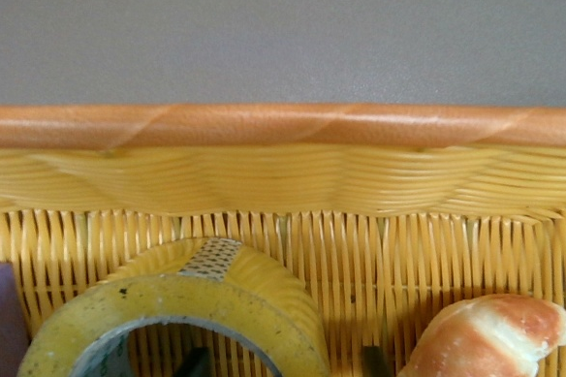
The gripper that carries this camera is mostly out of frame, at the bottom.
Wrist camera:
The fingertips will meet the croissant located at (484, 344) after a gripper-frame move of 7.7 cm right, 1.6 cm up and 2.0 cm back.
